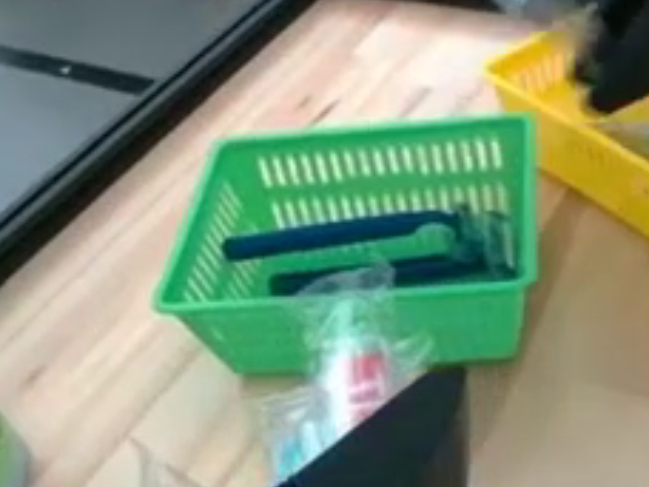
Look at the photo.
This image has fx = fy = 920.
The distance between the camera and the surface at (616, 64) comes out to 29.7 cm.
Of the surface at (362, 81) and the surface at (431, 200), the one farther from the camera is the surface at (362, 81).
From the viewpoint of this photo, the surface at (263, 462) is 38.2 cm away.
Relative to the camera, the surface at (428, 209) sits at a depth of 45.1 cm.
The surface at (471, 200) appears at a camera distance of 44.3 cm.
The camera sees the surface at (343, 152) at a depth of 44.7 cm.
